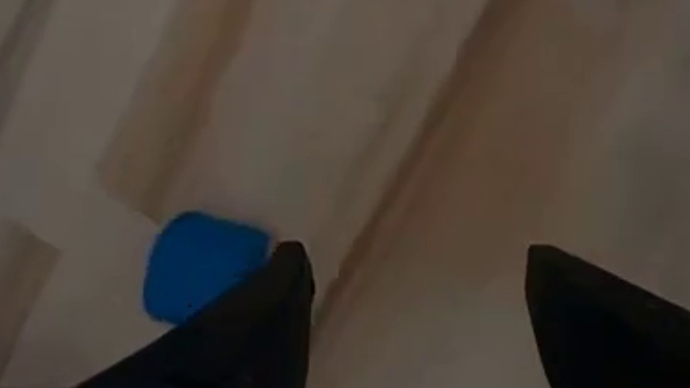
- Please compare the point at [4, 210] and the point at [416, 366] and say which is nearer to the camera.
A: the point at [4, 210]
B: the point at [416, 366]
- B: the point at [416, 366]
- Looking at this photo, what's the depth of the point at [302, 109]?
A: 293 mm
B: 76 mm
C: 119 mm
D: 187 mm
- D: 187 mm
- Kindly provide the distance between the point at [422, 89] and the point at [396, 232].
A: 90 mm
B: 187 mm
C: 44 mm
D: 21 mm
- C: 44 mm
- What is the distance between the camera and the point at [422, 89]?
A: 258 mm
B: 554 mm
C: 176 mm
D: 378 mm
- C: 176 mm
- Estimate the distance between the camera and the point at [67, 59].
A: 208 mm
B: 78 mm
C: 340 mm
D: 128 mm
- A: 208 mm
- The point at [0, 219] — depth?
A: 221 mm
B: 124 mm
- A: 221 mm
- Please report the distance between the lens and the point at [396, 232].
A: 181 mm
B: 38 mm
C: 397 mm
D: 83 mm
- A: 181 mm
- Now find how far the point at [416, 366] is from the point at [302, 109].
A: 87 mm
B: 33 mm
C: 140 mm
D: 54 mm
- A: 87 mm
